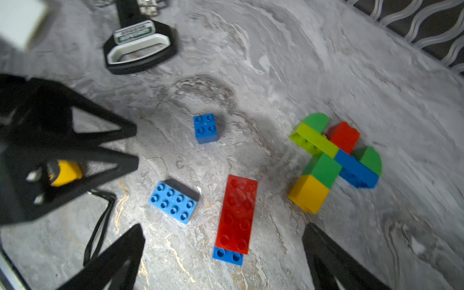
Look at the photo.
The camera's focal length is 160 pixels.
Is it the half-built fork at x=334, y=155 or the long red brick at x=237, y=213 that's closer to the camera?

The long red brick

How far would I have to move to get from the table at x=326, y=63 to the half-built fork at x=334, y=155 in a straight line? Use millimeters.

177 millimeters

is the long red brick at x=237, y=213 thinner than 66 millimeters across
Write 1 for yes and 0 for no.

1

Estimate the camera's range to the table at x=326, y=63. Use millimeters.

310 millimeters

